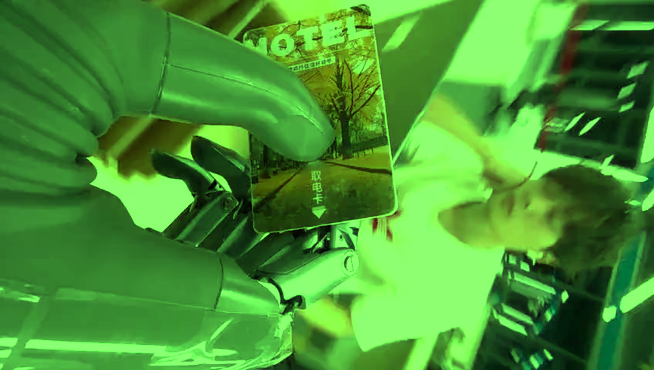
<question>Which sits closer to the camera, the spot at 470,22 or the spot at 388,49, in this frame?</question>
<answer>Of the spot at 470,22 and the spot at 388,49, nearest the camera position is the spot at 470,22.</answer>
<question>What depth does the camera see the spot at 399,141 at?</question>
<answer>The z-distance from the camera to the spot at 399,141 is 13.4 inches.</answer>
